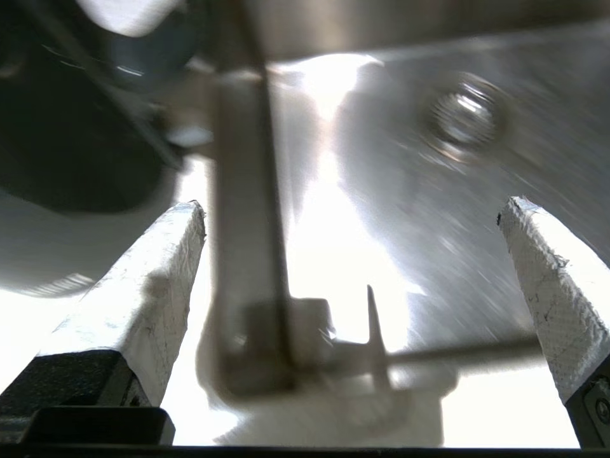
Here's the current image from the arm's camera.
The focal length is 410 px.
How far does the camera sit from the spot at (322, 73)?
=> Depth: 50.4 cm.
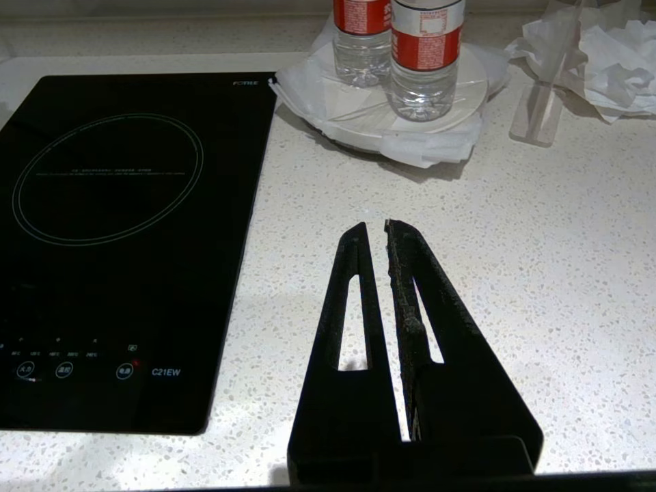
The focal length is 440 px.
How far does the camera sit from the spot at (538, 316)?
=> Depth: 33.0 cm.
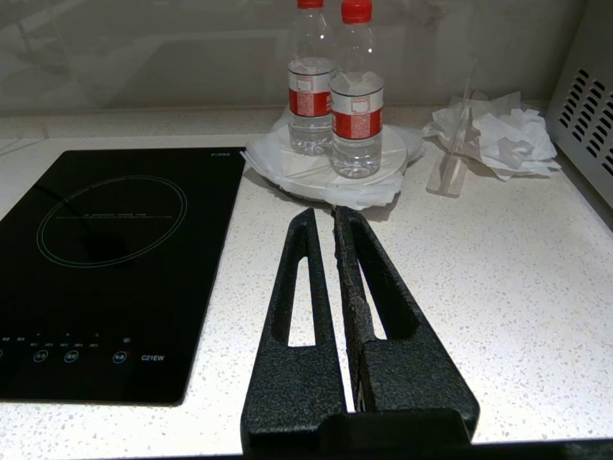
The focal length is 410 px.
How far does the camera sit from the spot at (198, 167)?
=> Depth: 60.9 cm.
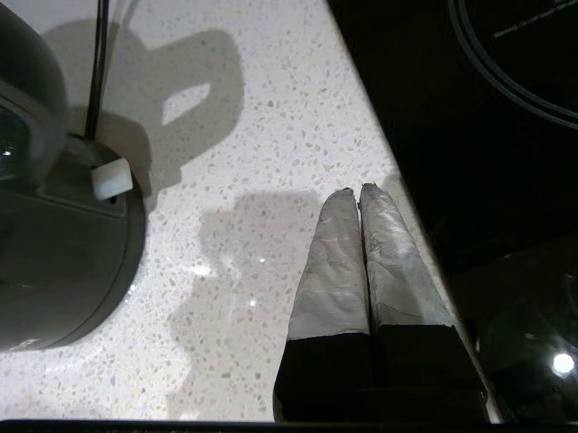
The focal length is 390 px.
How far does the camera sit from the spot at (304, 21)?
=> Depth: 25.0 cm.
